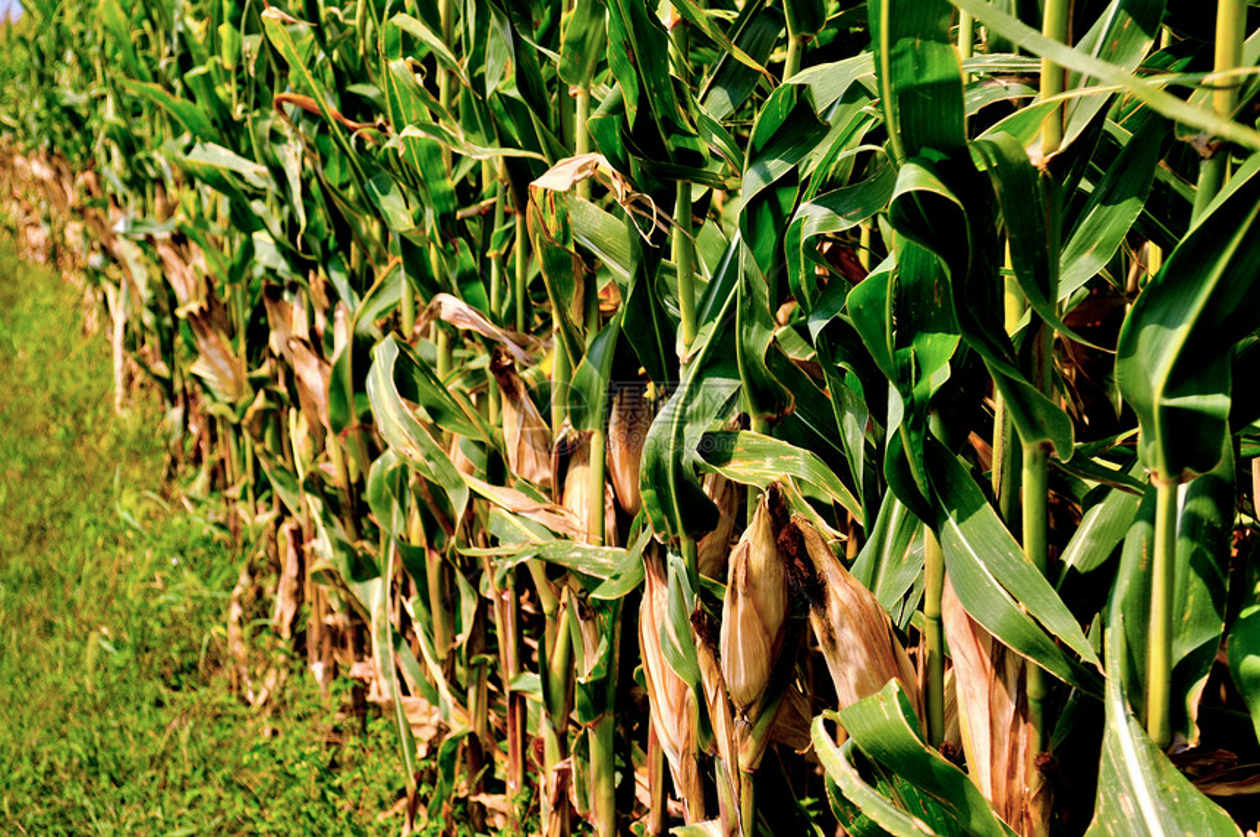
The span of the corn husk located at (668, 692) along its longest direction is 0.30 m.
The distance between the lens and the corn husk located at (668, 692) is 1.52 m.
